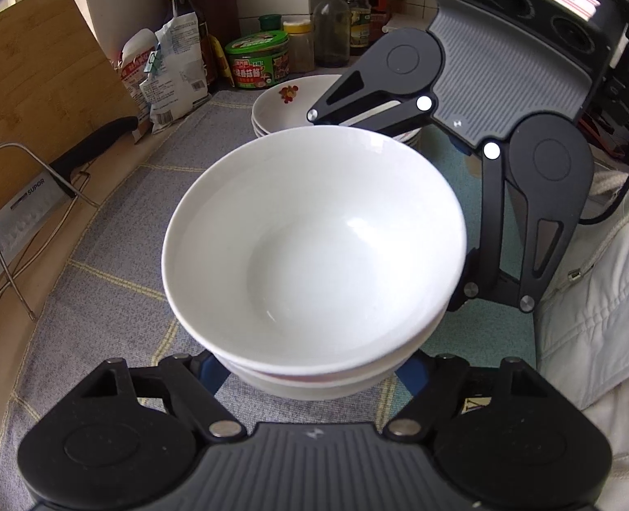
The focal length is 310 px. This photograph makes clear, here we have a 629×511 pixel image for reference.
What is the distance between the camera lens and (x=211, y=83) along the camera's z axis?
1.408 ft

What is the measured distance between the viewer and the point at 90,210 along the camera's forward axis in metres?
0.281

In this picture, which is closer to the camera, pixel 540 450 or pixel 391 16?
pixel 540 450

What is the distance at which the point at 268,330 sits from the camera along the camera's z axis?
0.122m

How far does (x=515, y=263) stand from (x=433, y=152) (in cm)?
15.6

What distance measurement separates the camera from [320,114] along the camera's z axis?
16.1cm

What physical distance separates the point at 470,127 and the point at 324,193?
7.6 centimetres

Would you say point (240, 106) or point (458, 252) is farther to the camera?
point (240, 106)

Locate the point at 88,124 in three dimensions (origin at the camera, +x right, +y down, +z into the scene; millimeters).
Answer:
(-255, -151, 252)

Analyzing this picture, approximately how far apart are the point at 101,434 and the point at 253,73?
1.585 ft

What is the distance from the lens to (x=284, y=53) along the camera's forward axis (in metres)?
0.401

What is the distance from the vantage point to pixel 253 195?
0.449 feet

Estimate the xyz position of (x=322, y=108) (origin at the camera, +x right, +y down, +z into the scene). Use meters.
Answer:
(0.005, -0.083, 0.159)

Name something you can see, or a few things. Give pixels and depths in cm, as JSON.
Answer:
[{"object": "plates", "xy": [286, 103], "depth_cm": 33.1}]

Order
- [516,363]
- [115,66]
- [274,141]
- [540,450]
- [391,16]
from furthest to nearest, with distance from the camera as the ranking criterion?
[391,16] → [115,66] → [274,141] → [516,363] → [540,450]

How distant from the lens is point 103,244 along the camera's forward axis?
0.251 meters

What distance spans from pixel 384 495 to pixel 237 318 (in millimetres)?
91

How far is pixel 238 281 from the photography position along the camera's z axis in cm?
12.8
